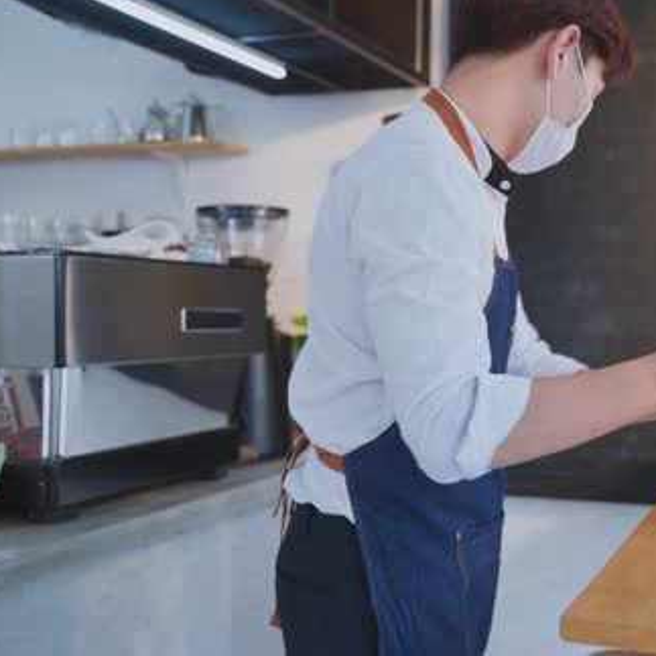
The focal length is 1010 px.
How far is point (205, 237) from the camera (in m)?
2.076
